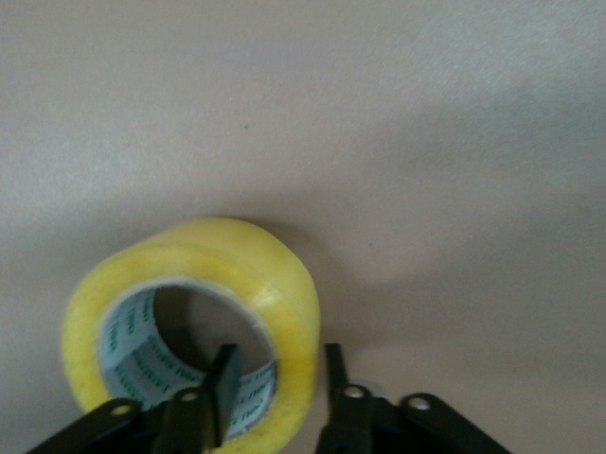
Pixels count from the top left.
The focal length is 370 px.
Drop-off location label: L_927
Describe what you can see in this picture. A roll of yellow tape sits on a plain greyish surface, with the two black jaws of a gripper at the bottom, one of them reaching over the roll's hole.
Give the depth of pixel <278, 255> relative to the camera. ~0.163 m
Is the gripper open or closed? It is open.
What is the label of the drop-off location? The drop-off location label is L_927.
Next, the distance between the tape at <218, 255> and pixel <396, 282>. ~0.097 m
I'd like the distance from the camera to the tape at <218, 255>. ~0.132 m
whether pixel <396, 282> is farther from the viewer than pixel <346, 388>
Yes or no? yes
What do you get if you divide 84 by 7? 12
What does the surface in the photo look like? It is a plain, smooth, greyish-beige surface.
